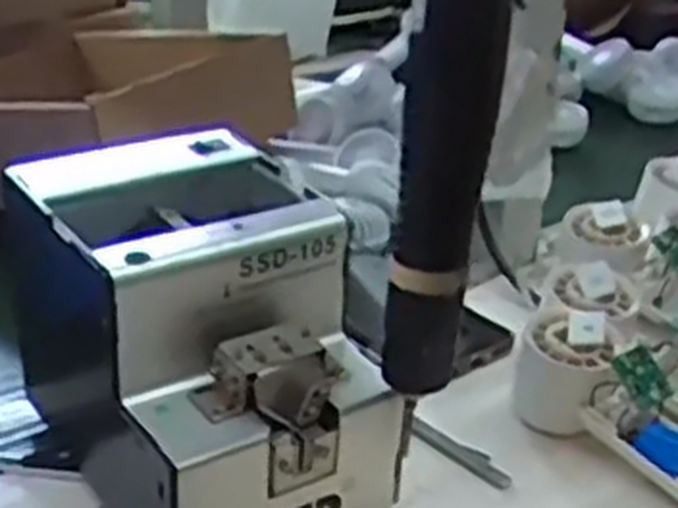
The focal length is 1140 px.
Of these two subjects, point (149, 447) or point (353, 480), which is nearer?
point (149, 447)

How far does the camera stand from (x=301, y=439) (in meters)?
0.511

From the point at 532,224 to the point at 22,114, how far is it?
1.187 feet

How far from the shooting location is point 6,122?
2.629ft

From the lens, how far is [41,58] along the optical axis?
102.8cm

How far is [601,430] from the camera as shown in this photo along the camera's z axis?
1.995 ft

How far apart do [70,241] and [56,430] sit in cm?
13.0

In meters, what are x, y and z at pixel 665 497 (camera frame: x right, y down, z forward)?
(0.171, 0.127, 0.582)

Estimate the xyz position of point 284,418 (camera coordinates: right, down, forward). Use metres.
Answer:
(-0.025, 0.074, 0.508)

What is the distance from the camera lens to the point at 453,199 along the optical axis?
47.6 centimetres

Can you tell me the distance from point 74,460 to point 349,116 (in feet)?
1.708

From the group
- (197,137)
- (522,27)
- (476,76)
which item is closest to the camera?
(476,76)

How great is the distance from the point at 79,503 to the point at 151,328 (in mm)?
122

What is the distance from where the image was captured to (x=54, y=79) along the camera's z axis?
1028mm

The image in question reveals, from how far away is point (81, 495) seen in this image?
0.570 metres

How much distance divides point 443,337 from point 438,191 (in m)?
0.067

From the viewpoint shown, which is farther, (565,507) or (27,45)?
(27,45)

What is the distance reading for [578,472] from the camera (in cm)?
60.5

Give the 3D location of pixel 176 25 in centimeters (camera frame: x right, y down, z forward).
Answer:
(-15.7, -22.0, 112.1)

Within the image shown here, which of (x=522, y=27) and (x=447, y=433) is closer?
(x=447, y=433)

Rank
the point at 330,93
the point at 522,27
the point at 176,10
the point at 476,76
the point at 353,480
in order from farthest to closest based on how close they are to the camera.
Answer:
the point at 176,10
the point at 330,93
the point at 522,27
the point at 353,480
the point at 476,76

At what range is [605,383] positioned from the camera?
60.2cm

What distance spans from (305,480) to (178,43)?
0.602 m
